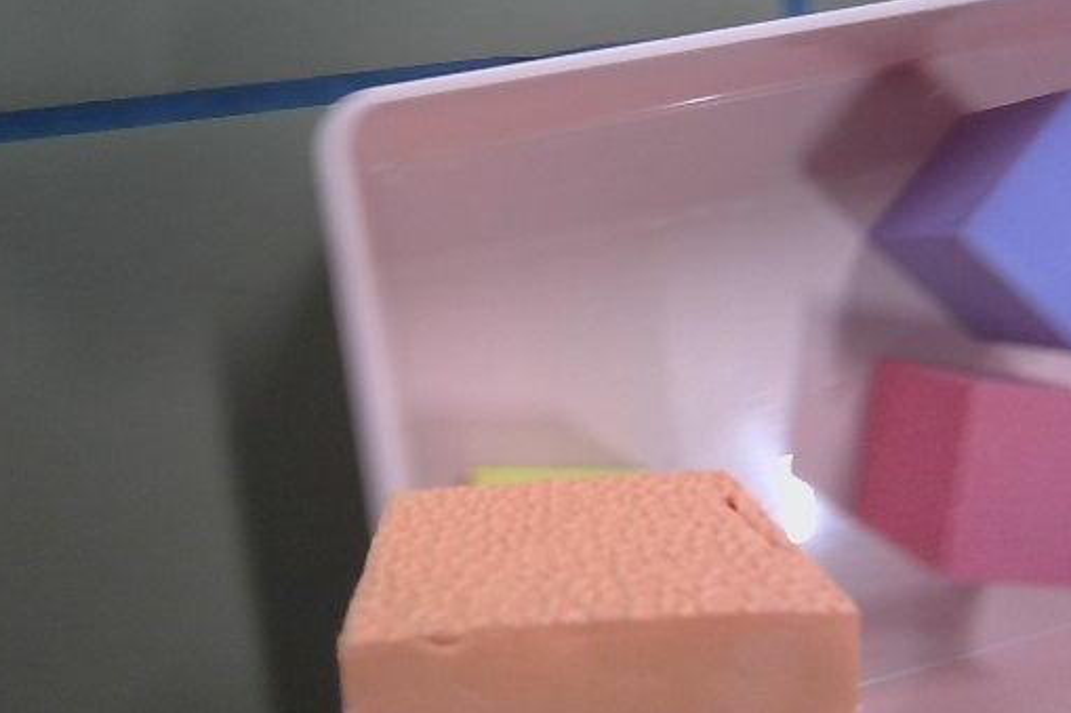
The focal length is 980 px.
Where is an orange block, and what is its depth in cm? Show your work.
Pixel: (630, 602)
Edge pixels: (352, 603), (851, 603)
Apparent span = 851 - 352 = 499 px
Actual span ≈ 5.7 cm
Depth = focal length × actual span / apparent span = 980 × 5.7 / 499 = 11.2 cm
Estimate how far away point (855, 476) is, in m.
0.365
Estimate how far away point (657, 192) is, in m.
0.354
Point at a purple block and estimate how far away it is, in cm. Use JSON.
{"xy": [1042, 217], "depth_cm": 31.3}
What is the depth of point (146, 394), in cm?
32.9
